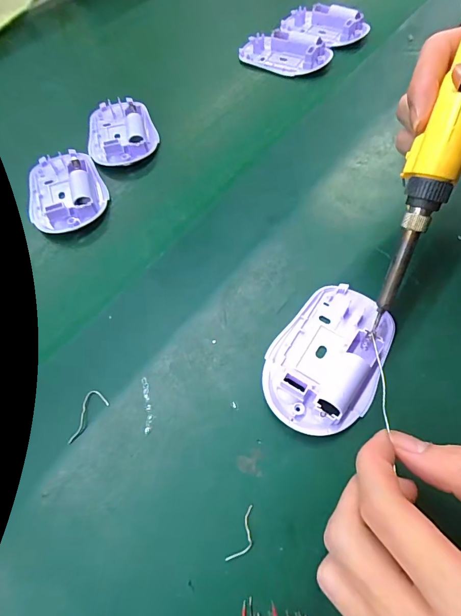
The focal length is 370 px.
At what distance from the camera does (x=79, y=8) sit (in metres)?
0.477

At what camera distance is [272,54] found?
15.09 inches

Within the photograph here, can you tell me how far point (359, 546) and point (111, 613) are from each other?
11.8 cm

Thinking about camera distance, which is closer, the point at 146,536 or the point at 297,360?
the point at 146,536

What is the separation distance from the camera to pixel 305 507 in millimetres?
186

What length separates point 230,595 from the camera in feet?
0.557

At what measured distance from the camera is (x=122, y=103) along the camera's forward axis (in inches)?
13.71

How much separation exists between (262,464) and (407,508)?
79 millimetres

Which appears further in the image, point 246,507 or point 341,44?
point 341,44

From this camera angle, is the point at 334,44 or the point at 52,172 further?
the point at 334,44

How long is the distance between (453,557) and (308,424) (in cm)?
8.7

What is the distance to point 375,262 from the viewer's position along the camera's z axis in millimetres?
254

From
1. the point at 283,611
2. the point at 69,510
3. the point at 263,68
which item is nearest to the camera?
the point at 283,611

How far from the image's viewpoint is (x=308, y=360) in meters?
0.221

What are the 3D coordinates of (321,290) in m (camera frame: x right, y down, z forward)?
(0.060, -0.011, 0.240)

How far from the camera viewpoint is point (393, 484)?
0.473 ft

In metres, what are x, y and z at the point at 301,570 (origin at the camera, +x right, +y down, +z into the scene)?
(0.034, 0.124, 0.173)

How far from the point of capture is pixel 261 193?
11.40 inches

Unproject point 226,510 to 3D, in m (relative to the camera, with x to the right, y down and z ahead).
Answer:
(-0.002, 0.103, 0.186)

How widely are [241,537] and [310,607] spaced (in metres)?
0.041

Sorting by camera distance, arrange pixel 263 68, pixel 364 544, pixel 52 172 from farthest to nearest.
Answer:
1. pixel 263 68
2. pixel 52 172
3. pixel 364 544

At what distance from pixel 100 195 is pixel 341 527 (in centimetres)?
27.6

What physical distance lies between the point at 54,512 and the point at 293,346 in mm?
159
